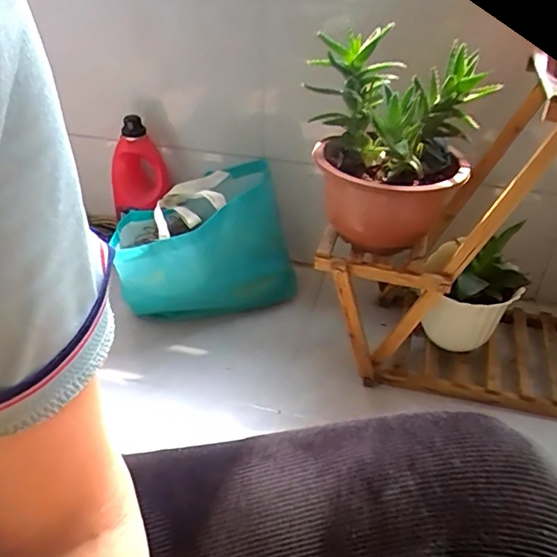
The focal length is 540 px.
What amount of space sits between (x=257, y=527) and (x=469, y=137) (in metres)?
0.682

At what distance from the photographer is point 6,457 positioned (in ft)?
0.680

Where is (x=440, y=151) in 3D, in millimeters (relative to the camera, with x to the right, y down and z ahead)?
(260, -205, 866)

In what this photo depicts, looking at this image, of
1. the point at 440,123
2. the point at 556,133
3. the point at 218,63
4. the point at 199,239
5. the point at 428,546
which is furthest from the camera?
the point at 218,63

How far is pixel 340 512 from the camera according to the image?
0.880 feet

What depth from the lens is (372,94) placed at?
806 millimetres

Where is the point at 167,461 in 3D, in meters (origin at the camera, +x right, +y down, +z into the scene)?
(-0.068, 0.113, 0.332)

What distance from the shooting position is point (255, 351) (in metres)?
1.040

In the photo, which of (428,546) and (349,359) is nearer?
(428,546)

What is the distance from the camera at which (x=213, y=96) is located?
136.8 cm

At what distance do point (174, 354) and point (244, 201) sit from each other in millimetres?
316

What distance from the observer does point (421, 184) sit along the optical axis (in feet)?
2.362

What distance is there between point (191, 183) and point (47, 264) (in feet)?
2.885

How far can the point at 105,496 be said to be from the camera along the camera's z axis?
0.826ft

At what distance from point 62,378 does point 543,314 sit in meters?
1.060

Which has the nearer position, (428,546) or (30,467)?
(30,467)

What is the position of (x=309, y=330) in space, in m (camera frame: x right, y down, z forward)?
(0.063, 0.106, 1.090)

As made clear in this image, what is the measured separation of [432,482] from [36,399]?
0.187 meters

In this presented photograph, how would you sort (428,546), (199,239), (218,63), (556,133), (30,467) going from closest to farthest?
(30,467) < (428,546) < (556,133) < (199,239) < (218,63)

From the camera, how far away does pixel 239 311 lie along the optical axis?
1101mm

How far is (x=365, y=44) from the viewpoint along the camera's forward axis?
2.723 ft

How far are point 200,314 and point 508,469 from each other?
2.708 feet

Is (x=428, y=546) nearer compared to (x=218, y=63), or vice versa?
(x=428, y=546)
